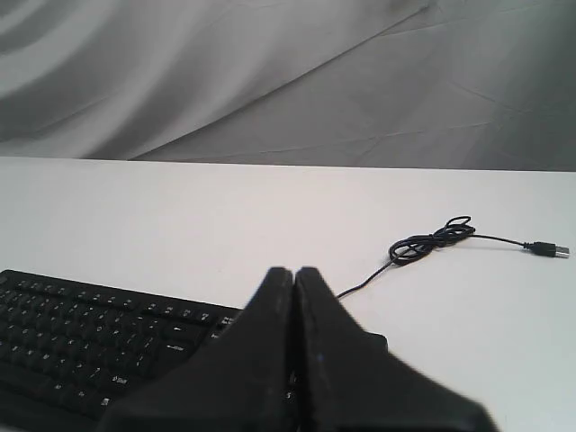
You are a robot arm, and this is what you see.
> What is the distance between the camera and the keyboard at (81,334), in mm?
387 mm
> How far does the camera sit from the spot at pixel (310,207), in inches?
23 in
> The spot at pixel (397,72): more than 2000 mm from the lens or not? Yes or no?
No
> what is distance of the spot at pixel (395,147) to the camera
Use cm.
109 cm
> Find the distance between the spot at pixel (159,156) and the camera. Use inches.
50 in
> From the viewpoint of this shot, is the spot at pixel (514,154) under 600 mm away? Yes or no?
No
